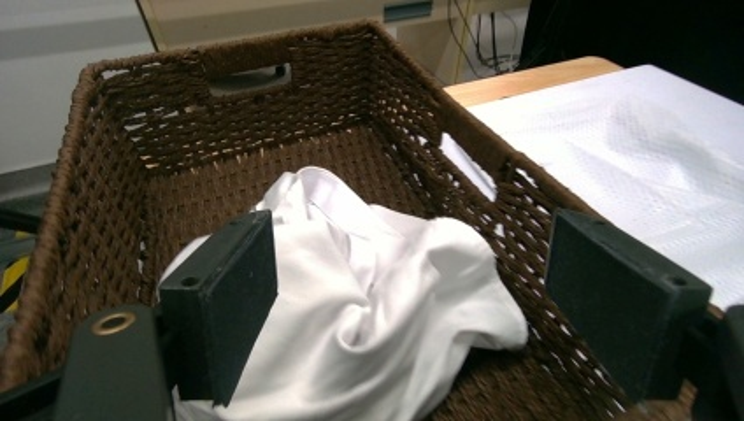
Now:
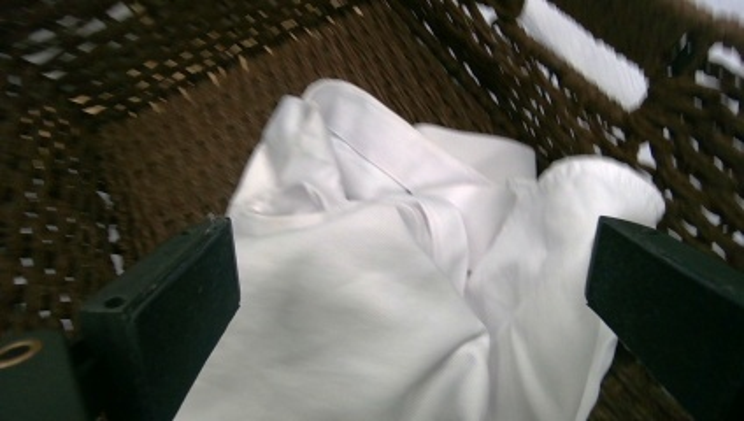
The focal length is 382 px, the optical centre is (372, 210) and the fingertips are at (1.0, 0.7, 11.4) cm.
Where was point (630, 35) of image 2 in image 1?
[484, 158]
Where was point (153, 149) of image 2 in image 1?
[184, 197]
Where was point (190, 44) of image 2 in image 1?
[230, 135]
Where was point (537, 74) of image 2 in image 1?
[447, 179]
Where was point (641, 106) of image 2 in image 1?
[495, 200]
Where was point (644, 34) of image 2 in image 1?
[489, 158]
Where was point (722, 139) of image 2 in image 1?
[527, 220]
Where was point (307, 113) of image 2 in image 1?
[295, 180]
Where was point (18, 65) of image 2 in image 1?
[120, 130]
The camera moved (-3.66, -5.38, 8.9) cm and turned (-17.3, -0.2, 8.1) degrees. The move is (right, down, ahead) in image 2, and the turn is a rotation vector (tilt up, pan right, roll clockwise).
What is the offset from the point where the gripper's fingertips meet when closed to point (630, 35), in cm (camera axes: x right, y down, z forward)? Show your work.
Same point in image 1: (484, 158)
Lens distortion: small
Without the rotation = (484, 158) rotated by (17.3, 0.2, -8.1) degrees = (479, 14)
Parallax in x = 479 - 630 = -151 px
Pixels from centre = 479 - 372 = 107 px
Depth = (focal length * move right - pixels from centre * move ahead) / parallax = (382 * (-3.66) - 107 * 8.9) / (-151) = (-1398.12 - 952.3) / (-151) = -2350.42 / (-151) = 15.6 cm
Right of the camera ≈ 10.7 cm
Down from the camera ≈ -7.2 cm
From the fingertips = (right, down, depth) - fingertips = (10.7, -7.2, 15.6) - (1.0, 0.7, 11.4) = (9.7, -7.9, 4.2) cm
If I closed now, would that point be between the fingertips? no
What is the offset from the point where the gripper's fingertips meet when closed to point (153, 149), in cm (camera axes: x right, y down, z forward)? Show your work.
Same point in image 1: (184, 197)
Lens distortion: small
Without the rotation = (184, 197) rotated by (17.3, 0.2, -8.1) degrees = (169, 106)
Parallax in y = 106 - 149 = -43 px
Pixels from centre = 106 - 210 = -104 px
Depth = (focal length * move down - pixels from centre * move ahead) / parallax = (382 * (-5.38) - (-104) * 8.9) / (-43) = (-2055.16 - (-925.6)) / (-43) = -1129.56 / (-43) = 26.3 cm
Right of the camera = (x - centre x) * depth / focal length = (153 - 372) * 26.3 / 382 = -15.1 cm
Down from the camera = (y - centre y) * depth / focal length = (149 - 210) * 26.3 / 382 = -4.2 cm
From the fingertips = (right, down, depth) - fingertips = (-15.1, -4.2, 26.3) - (1.0, 0.7, 11.4) = (-16.1, -4.9, 14.9) cm
If I closed now, would that point be between the fingertips? no
